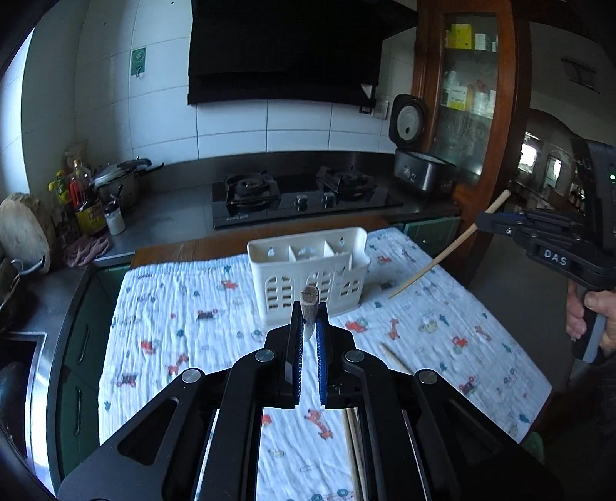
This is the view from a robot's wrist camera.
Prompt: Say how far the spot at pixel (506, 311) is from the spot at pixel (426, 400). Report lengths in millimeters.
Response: 2143

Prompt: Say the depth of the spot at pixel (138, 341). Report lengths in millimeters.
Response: 322

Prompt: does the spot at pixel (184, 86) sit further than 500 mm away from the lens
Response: yes

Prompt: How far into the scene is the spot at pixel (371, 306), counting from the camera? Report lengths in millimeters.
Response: 445

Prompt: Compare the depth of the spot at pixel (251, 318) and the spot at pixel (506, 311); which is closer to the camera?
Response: spot at pixel (251, 318)

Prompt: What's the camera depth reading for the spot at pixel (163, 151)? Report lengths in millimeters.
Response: 862

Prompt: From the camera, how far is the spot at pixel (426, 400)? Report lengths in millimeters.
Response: 51

